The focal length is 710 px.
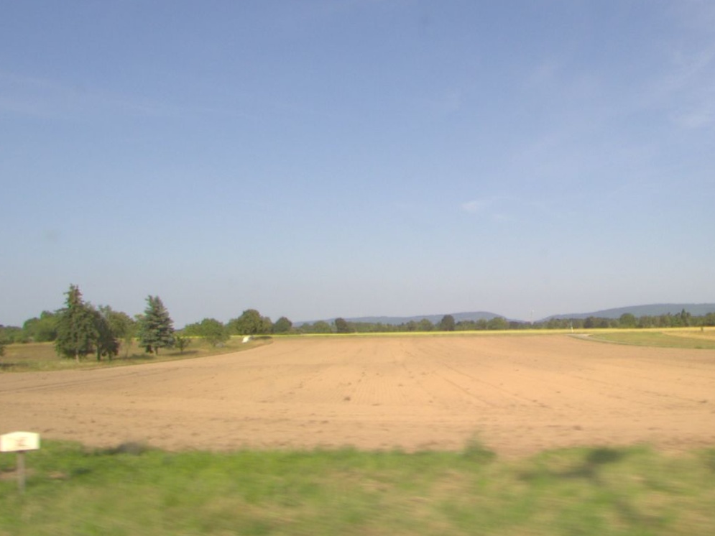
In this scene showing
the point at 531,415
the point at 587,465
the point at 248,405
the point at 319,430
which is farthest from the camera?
the point at 248,405

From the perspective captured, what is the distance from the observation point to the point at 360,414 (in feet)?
60.9

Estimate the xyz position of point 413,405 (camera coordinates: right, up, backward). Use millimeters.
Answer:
(1667, -3925, -20696)

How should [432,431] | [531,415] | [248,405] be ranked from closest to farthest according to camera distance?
[432,431], [531,415], [248,405]

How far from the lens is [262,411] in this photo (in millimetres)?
20726

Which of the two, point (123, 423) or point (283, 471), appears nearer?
point (283, 471)

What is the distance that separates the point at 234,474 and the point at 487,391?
2027 cm

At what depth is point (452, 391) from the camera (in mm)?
26970

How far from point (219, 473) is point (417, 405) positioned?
13.6 meters

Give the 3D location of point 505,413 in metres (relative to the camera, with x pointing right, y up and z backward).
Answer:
(3.83, -3.64, -17.82)

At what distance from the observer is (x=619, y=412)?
672 inches

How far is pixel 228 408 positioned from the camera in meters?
22.0

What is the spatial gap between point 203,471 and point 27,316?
232cm

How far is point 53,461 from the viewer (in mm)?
8910

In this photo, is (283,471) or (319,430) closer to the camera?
(283,471)

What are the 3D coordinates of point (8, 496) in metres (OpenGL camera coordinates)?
(-2.99, -1.94, -6.66)

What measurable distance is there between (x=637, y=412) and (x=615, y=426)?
3602mm

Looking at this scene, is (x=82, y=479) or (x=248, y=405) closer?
(x=82, y=479)

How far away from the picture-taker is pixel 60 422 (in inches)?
763

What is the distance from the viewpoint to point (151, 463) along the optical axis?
8.67 meters

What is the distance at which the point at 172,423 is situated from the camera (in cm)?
1768

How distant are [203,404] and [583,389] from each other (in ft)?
45.0

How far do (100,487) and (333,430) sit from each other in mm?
8066
